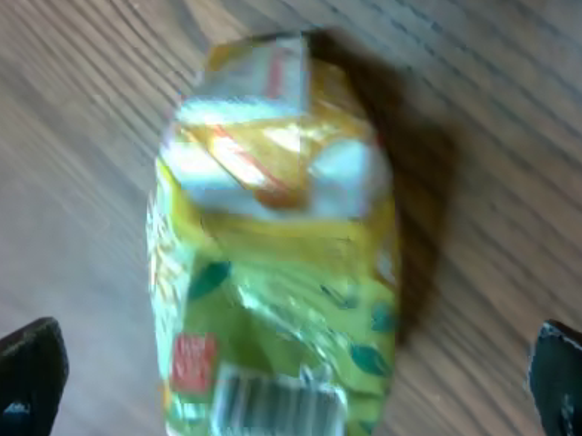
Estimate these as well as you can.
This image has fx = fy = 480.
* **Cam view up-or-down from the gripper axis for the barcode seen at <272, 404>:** Down.
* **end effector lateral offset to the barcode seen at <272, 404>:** 0.006 metres left.
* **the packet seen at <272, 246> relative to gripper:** 0.005 metres left; 0.008 metres up; 0.023 metres forward.
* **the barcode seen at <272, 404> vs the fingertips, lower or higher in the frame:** Lower.
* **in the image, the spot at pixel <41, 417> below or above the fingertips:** Below.
